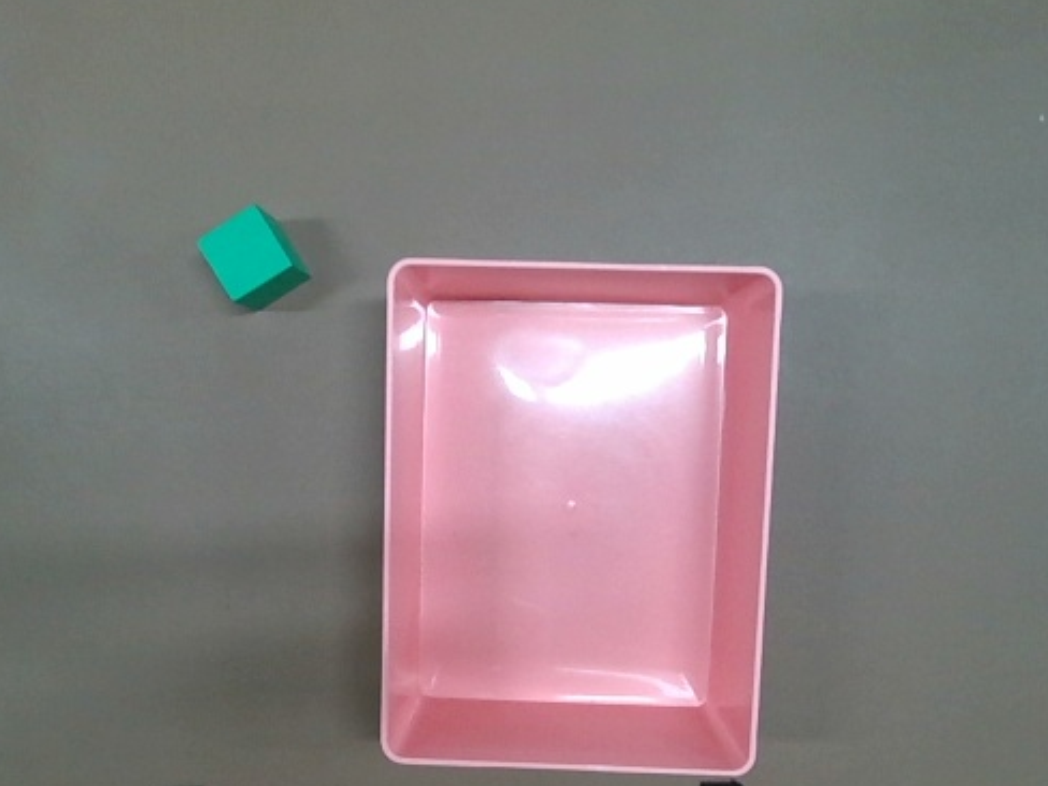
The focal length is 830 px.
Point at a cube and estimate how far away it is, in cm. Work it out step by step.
Position in the image: (250, 252)
Edges: (228, 221), (279, 298)
Apparent size = √((279 - 228)² + (298 - 221)²) = 92 px
Physical size ≈ 6.0 cm
Distance = focal length · physical size / apparent size = 830 · 6.0 / 92 = 54.1 cm
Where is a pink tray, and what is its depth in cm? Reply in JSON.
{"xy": [583, 409], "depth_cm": 61.0}
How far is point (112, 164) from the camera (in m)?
0.605
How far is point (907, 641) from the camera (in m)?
0.617
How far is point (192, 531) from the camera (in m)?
0.629
